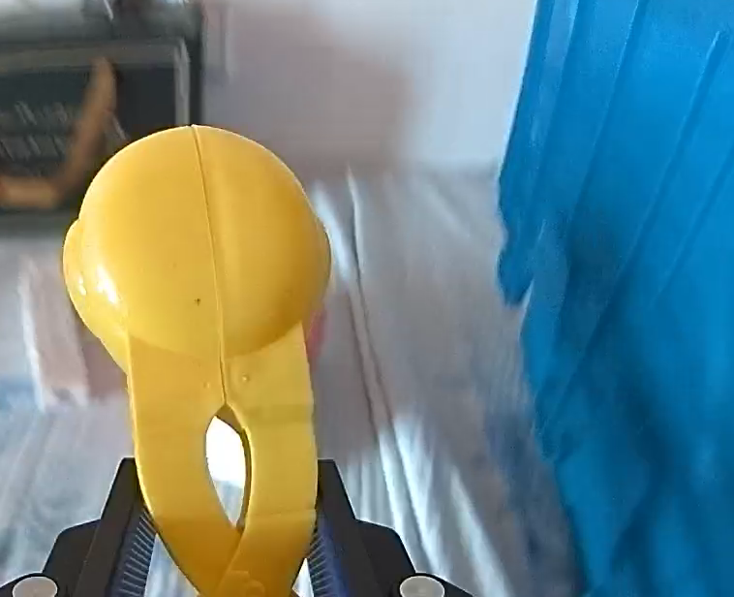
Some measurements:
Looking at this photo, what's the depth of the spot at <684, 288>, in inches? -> 7.7 in
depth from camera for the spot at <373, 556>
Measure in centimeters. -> 9.0 cm
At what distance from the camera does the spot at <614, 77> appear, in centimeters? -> 24.7 cm
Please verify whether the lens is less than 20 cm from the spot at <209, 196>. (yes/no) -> Yes
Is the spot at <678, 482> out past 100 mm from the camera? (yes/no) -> Yes
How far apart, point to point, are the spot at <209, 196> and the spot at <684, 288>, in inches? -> 6.7 in
